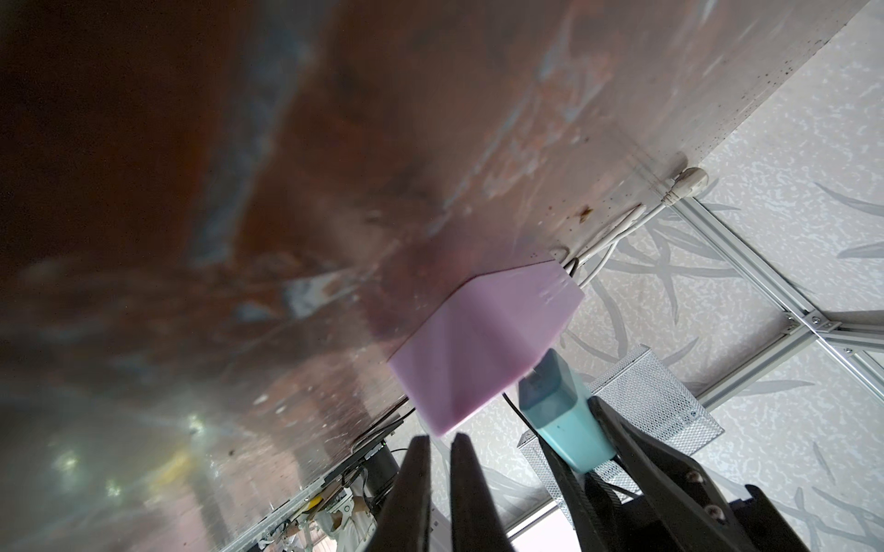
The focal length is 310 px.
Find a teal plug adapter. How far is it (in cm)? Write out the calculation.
Position in the image: (559, 416)
Edge pixels: (537, 434), (589, 398)
Apparent size = sqrt((589 - 537)^2 + (434 - 398)^2) = 63 px
Physical size: about 3.1 cm
Depth = focal length * physical size / apparent size = 310 * 3.1 / 63 = 15.3 cm
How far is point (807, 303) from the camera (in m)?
0.607
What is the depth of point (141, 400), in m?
0.037
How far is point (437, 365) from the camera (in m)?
0.102
